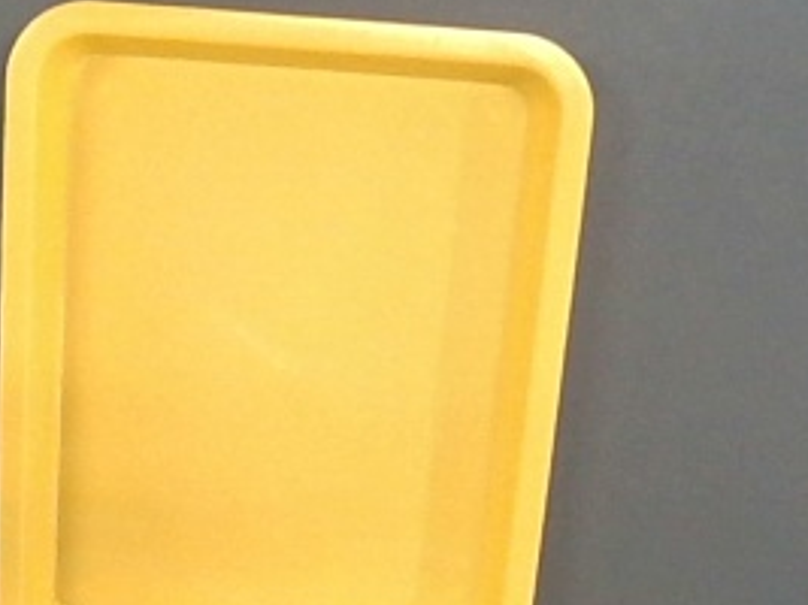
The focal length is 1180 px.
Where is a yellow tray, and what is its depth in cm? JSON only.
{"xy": [282, 319], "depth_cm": 57.2}
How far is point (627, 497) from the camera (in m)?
0.590
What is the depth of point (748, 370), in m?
0.576
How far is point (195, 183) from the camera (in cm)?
55.8
